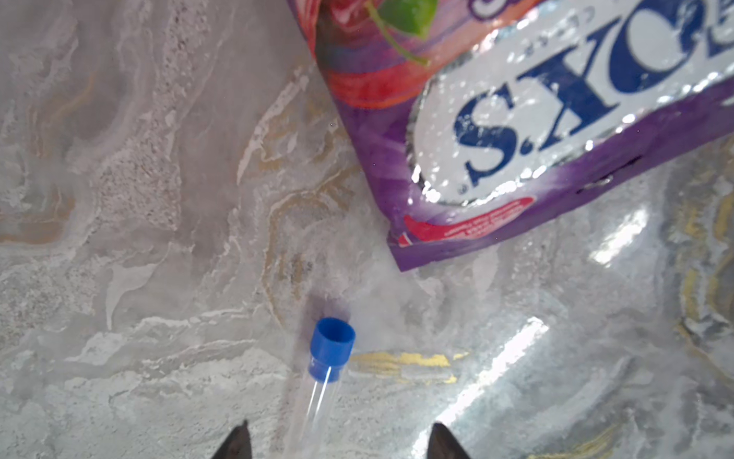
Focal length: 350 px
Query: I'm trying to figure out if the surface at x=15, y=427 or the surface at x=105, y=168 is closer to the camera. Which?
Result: surface at x=105, y=168
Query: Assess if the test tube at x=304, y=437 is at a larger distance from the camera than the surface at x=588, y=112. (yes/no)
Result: yes
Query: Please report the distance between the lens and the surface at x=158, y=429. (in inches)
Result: 6.0
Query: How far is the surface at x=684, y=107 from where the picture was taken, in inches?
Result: 3.7
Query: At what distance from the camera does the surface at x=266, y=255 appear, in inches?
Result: 5.1
